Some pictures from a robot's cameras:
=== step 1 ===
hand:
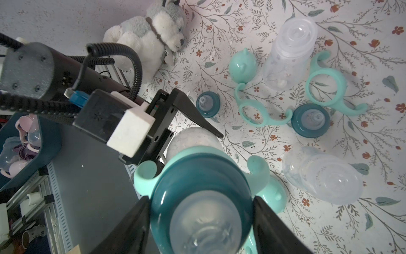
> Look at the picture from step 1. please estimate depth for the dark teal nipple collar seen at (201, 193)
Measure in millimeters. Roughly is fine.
approx. 76 millimeters
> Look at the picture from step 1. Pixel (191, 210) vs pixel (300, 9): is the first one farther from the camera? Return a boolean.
false
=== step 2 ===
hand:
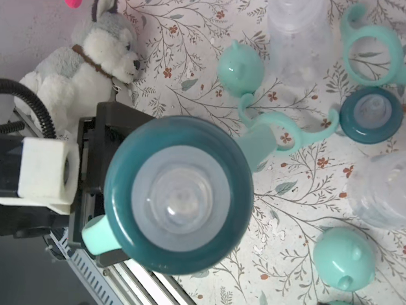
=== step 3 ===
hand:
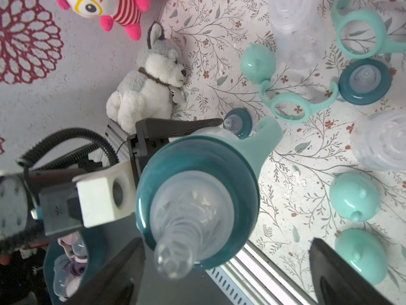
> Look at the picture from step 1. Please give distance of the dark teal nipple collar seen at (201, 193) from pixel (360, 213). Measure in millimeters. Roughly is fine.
approx. 371 millimeters
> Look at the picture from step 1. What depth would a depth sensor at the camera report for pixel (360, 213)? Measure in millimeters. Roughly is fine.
approx. 264 millimeters
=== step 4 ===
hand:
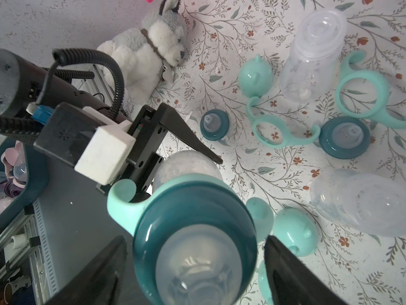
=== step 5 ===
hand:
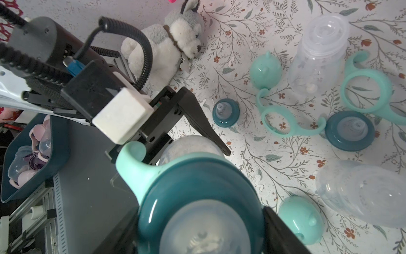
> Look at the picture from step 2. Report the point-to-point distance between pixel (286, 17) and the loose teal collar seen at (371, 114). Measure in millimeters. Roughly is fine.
approx. 149 millimeters
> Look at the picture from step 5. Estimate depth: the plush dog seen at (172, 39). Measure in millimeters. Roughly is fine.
approx. 423 millimeters
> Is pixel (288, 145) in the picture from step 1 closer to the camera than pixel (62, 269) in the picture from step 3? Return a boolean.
true
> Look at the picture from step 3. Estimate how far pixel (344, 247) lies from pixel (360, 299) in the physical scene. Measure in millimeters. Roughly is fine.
approx. 284 millimeters
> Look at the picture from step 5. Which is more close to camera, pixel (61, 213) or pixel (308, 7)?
pixel (308, 7)
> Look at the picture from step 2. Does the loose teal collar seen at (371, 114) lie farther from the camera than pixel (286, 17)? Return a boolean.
true
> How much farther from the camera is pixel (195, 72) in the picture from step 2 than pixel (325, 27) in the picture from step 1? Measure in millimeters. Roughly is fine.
144 millimeters
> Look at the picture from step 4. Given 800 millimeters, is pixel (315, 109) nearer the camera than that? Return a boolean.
true
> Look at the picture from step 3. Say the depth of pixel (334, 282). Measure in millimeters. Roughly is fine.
approx. 72 millimeters
